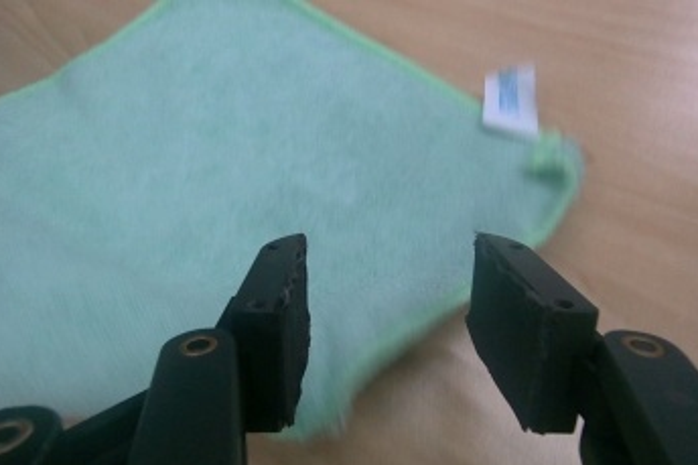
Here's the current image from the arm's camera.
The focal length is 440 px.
> Toward which side of the frame must the cloth at (228, 183) be moved to get to the label? Say left or right.
Right
> In the picture, does the path from the cloth at (228, 183) to the label go down or up?
Up
> If the gripper fingers can only open to 1 centimetre, is the label too wide to fit between them? Yes or no?
Yes
